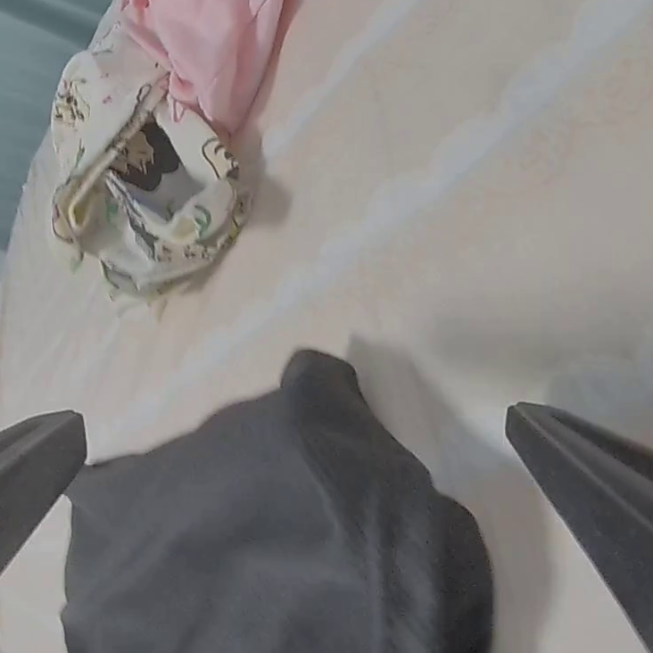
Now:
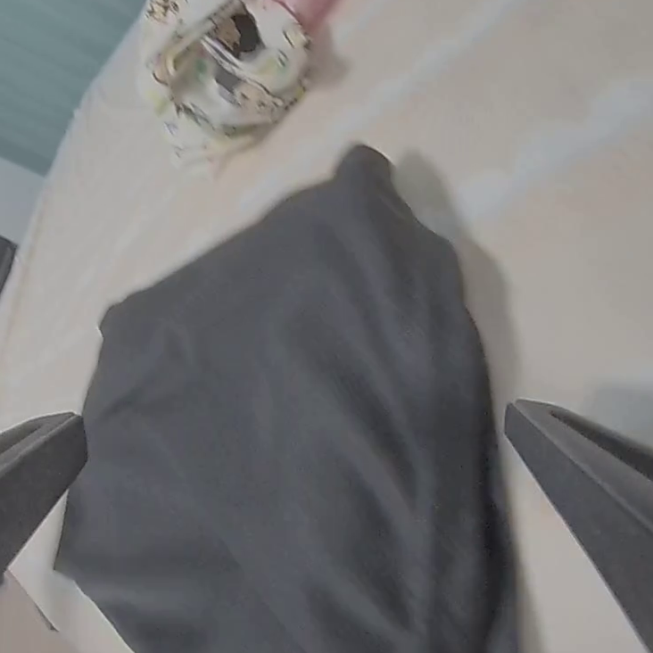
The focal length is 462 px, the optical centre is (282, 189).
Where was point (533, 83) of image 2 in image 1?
[557, 277]
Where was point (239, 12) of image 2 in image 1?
[148, 125]
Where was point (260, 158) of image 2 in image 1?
[202, 311]
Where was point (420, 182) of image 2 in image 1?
[408, 408]
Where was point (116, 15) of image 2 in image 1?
[49, 79]
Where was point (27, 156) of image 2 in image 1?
out of view
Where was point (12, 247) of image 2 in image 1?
out of view
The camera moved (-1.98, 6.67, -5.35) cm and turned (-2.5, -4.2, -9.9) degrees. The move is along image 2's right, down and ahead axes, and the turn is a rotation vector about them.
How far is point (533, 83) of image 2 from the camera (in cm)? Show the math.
Same point in image 1: (557, 277)
Lens distortion: too large to triangulate
Estimated depth ≈ 15.1 cm
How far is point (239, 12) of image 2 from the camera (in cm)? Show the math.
Same point in image 1: (148, 125)
Lens distortion: too large to triangulate
Estimated depth ≈ 31.7 cm
